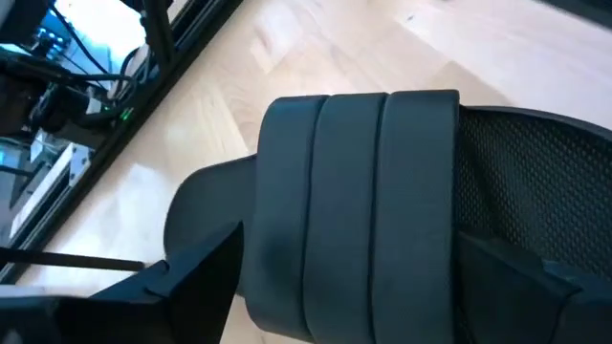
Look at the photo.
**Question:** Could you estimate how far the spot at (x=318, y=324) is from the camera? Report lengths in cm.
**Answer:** About 10.7 cm

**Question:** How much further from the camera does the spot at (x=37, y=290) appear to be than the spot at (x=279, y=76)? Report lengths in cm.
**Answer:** About 15.3 cm

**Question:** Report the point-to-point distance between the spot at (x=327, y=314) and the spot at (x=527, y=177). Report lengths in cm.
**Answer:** About 7.8 cm

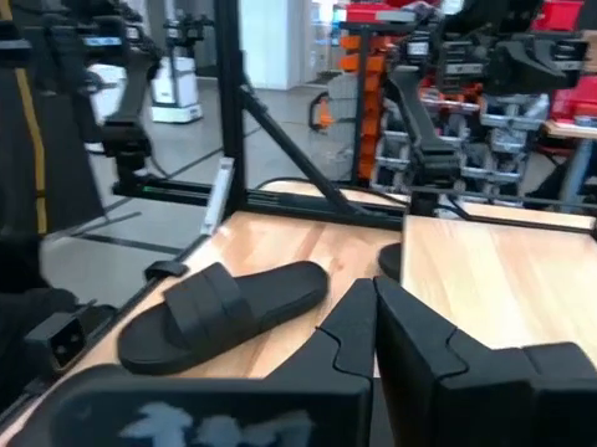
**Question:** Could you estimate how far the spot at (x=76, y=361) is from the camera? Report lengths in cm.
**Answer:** About 43.9 cm

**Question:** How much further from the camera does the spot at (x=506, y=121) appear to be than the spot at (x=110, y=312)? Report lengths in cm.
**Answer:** About 142.5 cm

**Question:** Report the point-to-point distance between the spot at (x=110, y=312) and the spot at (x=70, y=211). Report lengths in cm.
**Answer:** About 217.7 cm

